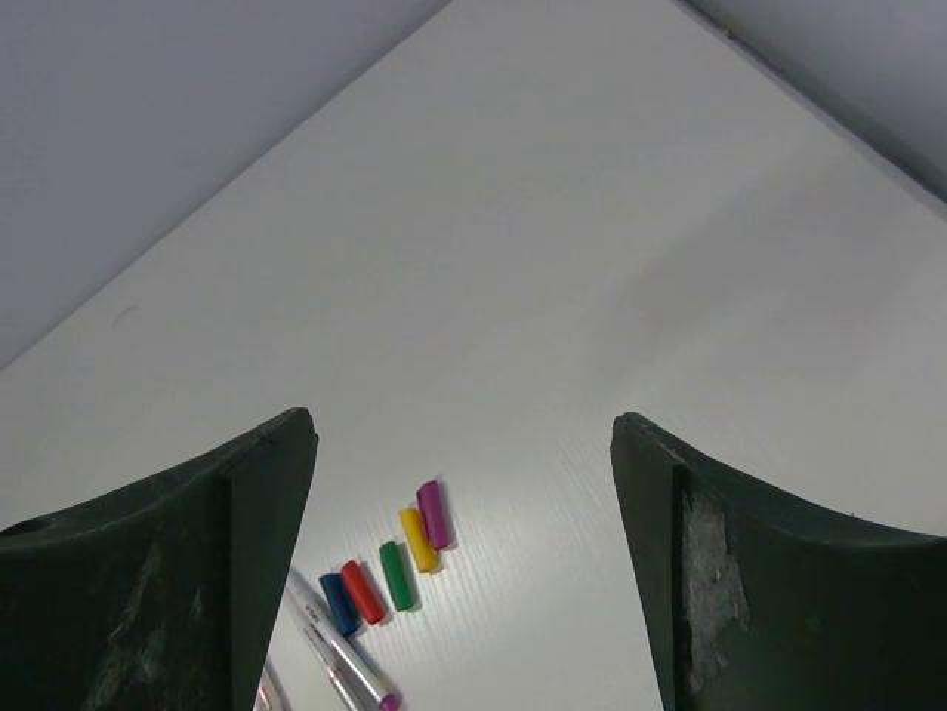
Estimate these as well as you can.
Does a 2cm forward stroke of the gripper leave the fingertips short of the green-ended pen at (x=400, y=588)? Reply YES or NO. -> YES
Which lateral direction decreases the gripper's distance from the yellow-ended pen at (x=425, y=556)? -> left
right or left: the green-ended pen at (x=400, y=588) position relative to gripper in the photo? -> left
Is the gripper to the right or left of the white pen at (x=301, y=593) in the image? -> right
